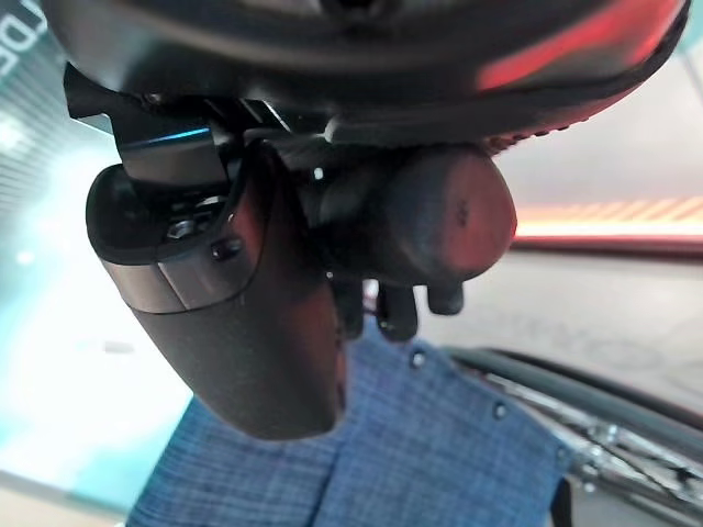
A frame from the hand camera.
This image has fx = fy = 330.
nearer of the spot at (267, 23) and the spot at (376, 237):
The spot at (267, 23)
direct distance the spot at (274, 172)–the spot at (341, 261):
3.1 cm
the spot at (274, 172) depth (from camera):
6.6 cm
camera range to the spot at (528, 22):
4.1 cm
estimated 3D distance, the spot at (267, 23) to the spot at (376, 237):
4.5 cm
the spot at (341, 261) observed depth:
8.9 cm
